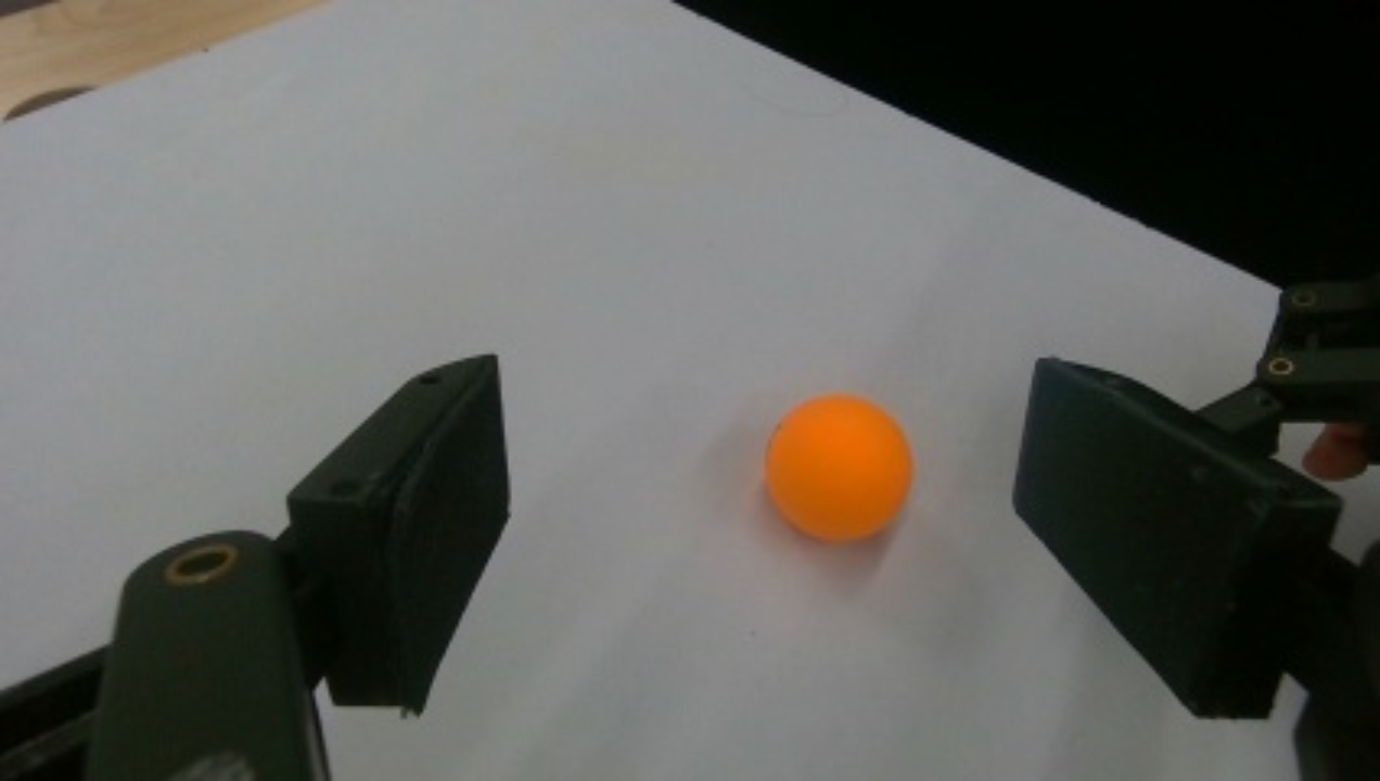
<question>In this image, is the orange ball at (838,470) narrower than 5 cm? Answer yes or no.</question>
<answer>Yes</answer>
